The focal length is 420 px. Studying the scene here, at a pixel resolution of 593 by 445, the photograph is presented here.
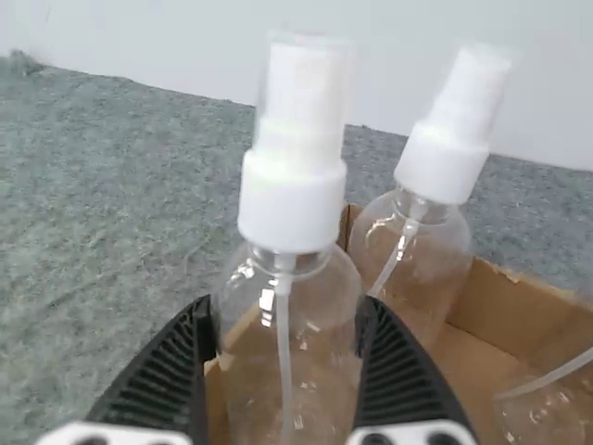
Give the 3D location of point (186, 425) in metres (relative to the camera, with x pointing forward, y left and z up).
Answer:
(0.084, 0.024, -0.041)

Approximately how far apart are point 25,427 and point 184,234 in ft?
0.410

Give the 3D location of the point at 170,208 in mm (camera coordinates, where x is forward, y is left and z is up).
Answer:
(278, 89, 10)

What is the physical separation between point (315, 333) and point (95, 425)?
2.25 inches

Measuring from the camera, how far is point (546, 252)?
280mm

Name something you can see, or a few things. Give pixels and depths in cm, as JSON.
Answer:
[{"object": "bottle", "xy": [288, 279], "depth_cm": 10.6}]

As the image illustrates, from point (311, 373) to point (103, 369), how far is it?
0.420 ft

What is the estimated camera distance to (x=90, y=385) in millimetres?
196

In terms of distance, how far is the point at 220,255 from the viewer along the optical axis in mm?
251

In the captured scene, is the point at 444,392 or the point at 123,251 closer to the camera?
the point at 444,392

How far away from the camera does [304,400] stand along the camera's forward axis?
0.430ft

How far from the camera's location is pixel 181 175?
0.989 feet

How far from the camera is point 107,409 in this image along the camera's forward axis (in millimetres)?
84

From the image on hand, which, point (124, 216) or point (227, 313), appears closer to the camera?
point (227, 313)

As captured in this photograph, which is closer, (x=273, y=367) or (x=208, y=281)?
(x=273, y=367)

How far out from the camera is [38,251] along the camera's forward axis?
24.8cm

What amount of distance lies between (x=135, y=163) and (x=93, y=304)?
0.399ft

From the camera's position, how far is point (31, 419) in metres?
0.184
